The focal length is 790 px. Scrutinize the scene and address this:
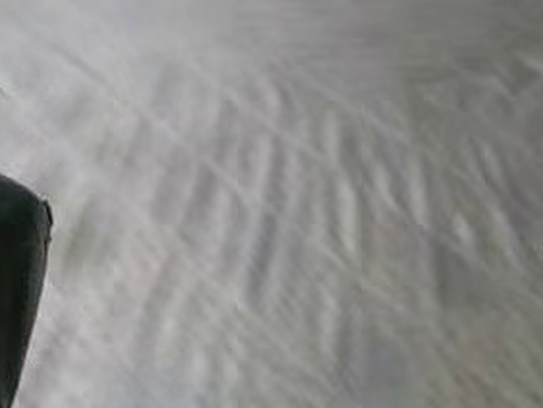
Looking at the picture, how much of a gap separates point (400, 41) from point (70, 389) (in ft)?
2.104

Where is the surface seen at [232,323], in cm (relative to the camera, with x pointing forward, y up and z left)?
(59.3, -9.0, 2.9)

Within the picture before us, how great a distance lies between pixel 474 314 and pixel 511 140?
0.275m

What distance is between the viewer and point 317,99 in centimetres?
86.3

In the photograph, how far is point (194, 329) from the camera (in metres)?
0.586

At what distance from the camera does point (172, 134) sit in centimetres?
78.3

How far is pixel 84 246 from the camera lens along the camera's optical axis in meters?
0.645

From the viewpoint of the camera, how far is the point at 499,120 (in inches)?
33.94

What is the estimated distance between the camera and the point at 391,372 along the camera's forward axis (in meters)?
0.572

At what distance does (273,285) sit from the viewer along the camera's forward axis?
63.0 centimetres

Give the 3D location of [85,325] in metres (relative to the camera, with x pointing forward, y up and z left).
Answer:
(0.578, -0.090, 0.137)

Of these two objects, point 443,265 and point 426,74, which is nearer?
point 443,265

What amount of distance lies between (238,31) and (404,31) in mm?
216

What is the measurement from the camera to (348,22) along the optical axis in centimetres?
102.8

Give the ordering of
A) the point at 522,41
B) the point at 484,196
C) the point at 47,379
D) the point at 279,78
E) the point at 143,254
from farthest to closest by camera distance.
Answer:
1. the point at 522,41
2. the point at 279,78
3. the point at 484,196
4. the point at 143,254
5. the point at 47,379

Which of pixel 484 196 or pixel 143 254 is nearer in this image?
pixel 143 254

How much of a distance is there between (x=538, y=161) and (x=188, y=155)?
0.353 metres

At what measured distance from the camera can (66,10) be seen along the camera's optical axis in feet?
3.227

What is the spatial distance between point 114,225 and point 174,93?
0.223 metres

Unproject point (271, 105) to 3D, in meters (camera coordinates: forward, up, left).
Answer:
(0.843, 0.106, 0.000)

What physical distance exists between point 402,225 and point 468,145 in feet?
0.529

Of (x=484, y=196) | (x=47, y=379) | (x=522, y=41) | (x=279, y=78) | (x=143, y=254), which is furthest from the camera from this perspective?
(x=522, y=41)

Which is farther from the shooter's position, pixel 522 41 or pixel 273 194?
pixel 522 41
